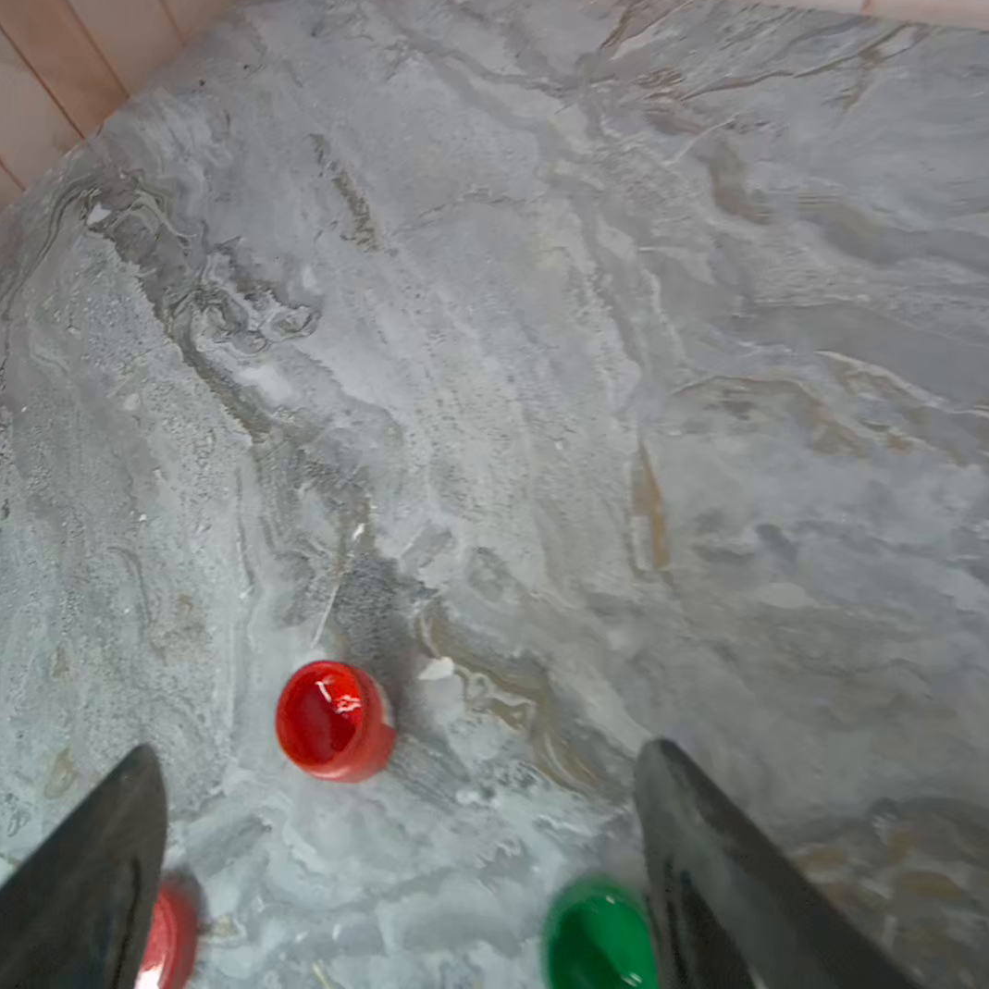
Prompt: In the camera view, which horizontal direction from the red lid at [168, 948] is the gripper in?
[A] right
[B] left
Response: [A]

Prompt: What vertical direction in the picture is the red lid from the red paint jar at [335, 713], up or down?
[A] up
[B] down
Response: [B]

Prompt: If we want the gripper closer to the red paint jar, do we nudge it right or left?
[A] left
[B] right
Response: [A]

